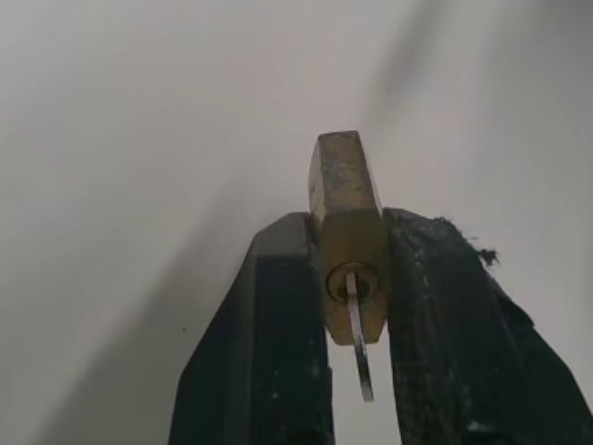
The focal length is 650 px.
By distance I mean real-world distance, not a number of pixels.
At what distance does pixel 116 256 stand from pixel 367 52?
11.1 centimetres

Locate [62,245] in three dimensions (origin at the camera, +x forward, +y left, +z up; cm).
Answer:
(13.3, 4.8, -0.5)

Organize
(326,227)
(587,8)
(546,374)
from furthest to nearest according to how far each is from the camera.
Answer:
(587,8), (326,227), (546,374)

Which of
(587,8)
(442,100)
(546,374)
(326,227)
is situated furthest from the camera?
(587,8)

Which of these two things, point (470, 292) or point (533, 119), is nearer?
point (470, 292)

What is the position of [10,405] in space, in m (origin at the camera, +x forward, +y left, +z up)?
(0.116, 0.051, -0.032)

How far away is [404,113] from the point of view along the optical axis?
0.198m

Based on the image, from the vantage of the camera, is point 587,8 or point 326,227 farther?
point 587,8

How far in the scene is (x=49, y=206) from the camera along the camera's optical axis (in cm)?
13.6

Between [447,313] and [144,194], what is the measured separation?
0.092 metres

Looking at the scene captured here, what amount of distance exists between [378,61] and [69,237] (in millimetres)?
117

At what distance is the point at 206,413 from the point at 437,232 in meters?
0.038

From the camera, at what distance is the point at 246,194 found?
158 mm

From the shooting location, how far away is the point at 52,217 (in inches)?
5.32

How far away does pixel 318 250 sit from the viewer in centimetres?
9.3

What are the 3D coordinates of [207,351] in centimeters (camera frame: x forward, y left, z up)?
(7.1, 1.0, -1.4)

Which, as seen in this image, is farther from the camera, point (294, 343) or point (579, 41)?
point (579, 41)

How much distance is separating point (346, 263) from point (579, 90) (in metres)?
0.184

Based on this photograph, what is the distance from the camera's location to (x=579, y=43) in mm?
255

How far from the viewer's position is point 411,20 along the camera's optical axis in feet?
0.727

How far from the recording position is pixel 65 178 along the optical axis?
14.1 cm

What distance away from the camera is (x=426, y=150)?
19.3cm
